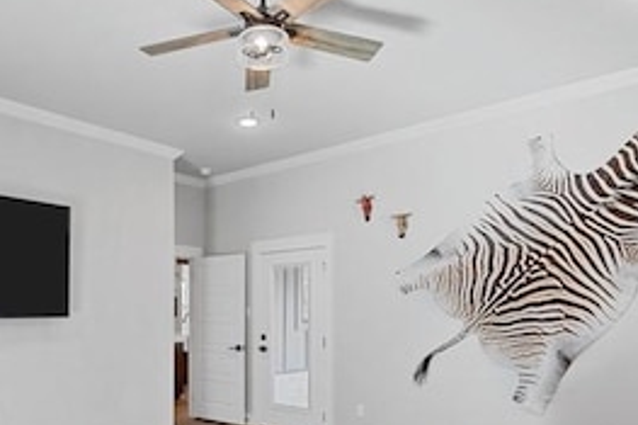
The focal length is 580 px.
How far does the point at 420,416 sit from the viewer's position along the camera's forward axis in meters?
4.90

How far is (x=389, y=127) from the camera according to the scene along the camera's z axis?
17.4ft

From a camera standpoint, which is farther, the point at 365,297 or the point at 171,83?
the point at 365,297

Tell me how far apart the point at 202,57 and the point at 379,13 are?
107cm

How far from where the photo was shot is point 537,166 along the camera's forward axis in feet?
15.5

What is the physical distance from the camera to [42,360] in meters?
4.23

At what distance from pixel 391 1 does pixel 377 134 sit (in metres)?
2.26

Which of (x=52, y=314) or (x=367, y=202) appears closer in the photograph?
(x=52, y=314)

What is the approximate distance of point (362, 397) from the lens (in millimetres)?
5271

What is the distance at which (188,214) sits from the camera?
666 cm

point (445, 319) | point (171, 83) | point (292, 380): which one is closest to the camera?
point (171, 83)

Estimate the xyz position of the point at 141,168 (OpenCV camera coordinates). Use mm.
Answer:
(-1678, -375, 5324)

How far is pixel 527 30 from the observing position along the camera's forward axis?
372 cm

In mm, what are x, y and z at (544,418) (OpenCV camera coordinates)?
(1618, 1547, 4317)

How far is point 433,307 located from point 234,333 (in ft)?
7.69

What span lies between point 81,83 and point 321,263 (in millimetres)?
2802

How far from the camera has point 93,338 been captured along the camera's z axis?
4.66 metres

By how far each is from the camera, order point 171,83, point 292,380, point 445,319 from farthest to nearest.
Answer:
point 292,380
point 445,319
point 171,83

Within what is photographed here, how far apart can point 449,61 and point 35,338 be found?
3.60 m

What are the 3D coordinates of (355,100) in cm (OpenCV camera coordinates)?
(22, -78, 464)

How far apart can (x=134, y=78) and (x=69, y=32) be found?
676 mm

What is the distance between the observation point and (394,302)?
5.23 meters

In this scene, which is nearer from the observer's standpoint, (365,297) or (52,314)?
(52,314)
